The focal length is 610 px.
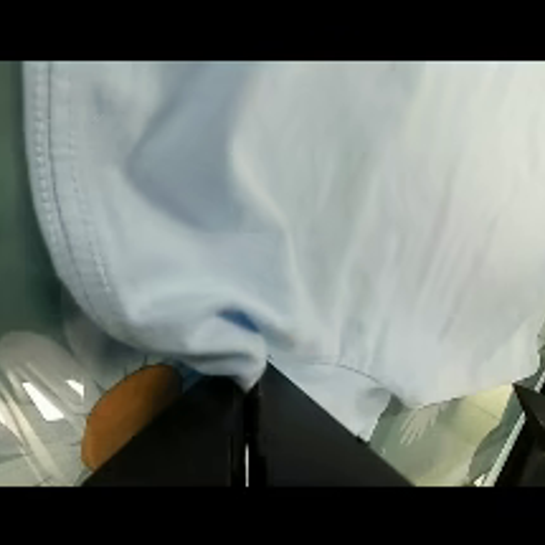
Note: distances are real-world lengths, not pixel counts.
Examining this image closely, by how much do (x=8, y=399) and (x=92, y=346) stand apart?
0.082 feet

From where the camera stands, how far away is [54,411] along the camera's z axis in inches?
6.39

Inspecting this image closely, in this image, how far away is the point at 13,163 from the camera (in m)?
0.12

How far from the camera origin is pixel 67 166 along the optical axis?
0.424 ft

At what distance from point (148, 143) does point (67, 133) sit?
2.2cm

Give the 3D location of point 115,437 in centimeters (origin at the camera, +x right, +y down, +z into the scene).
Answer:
(-4.9, 5.1, 18.6)

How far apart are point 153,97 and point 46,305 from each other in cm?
5.6

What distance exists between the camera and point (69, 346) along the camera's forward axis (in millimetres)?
157

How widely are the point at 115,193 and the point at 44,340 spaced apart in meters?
0.04

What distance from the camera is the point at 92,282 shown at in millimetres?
139

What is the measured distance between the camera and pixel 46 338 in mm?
150

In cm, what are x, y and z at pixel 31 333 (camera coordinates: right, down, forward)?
(-5.8, 1.5, 14.6)

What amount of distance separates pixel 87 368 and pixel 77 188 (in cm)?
5.6

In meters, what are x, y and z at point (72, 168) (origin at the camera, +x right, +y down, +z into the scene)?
(-0.043, -0.022, 0.130)

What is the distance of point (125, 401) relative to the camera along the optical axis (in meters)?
0.18

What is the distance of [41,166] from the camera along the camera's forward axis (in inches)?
4.99

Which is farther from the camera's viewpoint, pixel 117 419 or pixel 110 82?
pixel 117 419

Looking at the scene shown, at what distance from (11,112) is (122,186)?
1.20 inches

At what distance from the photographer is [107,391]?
0.575 feet

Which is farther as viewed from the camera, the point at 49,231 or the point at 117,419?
the point at 117,419
